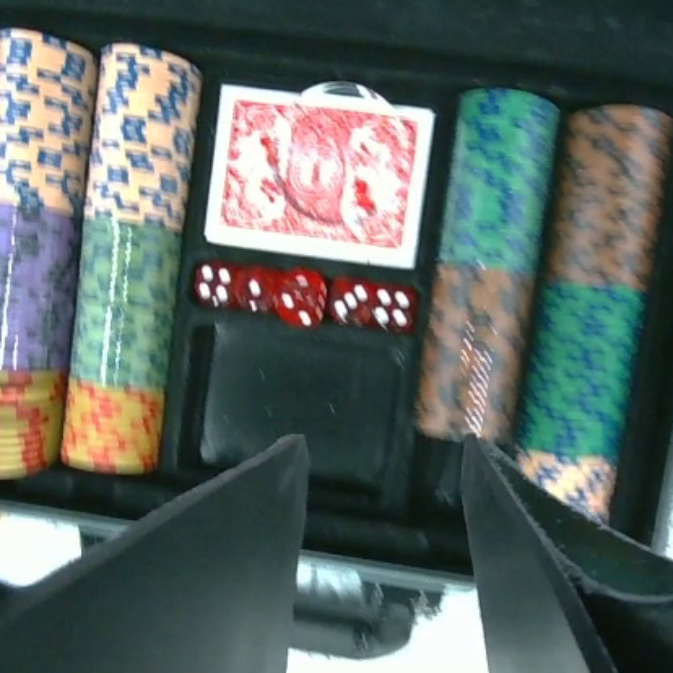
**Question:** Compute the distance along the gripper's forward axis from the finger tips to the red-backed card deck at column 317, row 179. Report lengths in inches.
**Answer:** 5.9 inches

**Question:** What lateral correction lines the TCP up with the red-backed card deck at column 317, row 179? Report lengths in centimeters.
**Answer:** 2.7 centimeters left

